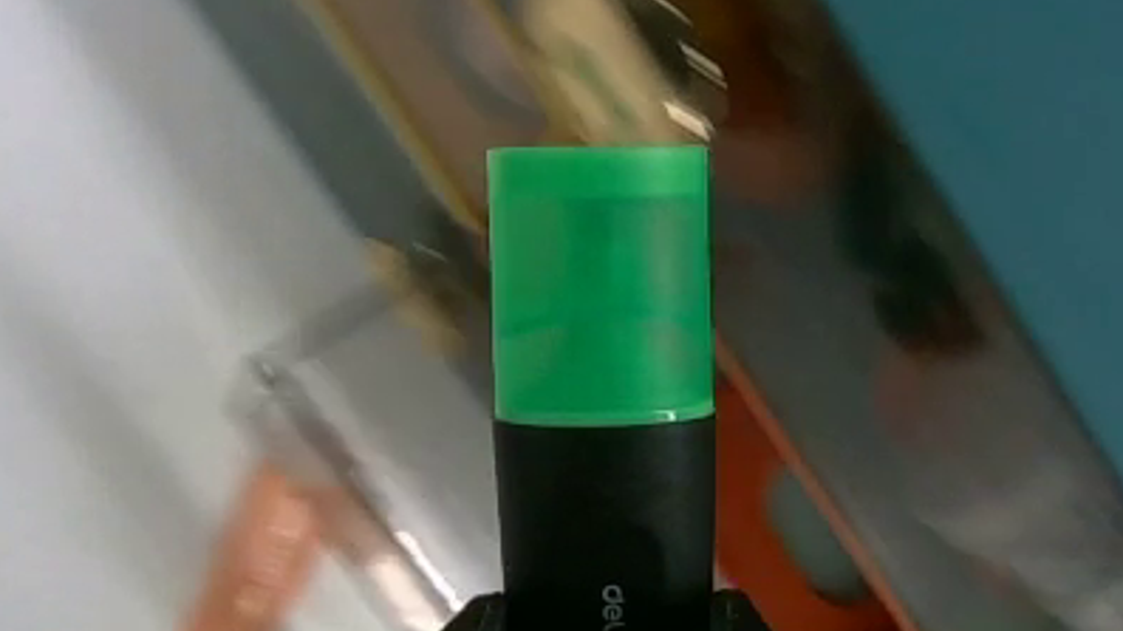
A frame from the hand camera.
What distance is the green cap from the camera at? 0.126 m.
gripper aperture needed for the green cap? 0.025 m.
